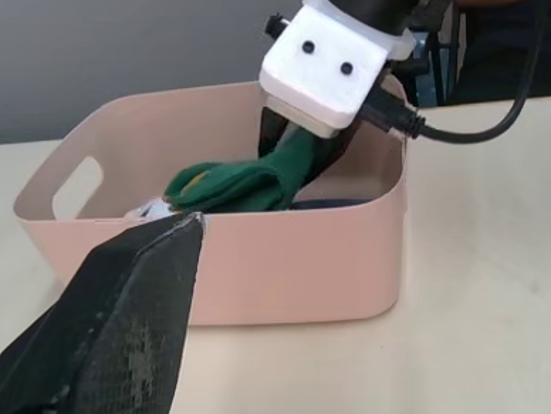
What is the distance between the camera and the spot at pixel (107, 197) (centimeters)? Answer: 48.3 centimeters
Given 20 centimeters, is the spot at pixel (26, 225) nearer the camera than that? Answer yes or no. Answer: no
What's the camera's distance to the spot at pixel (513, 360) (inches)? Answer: 13.0 inches
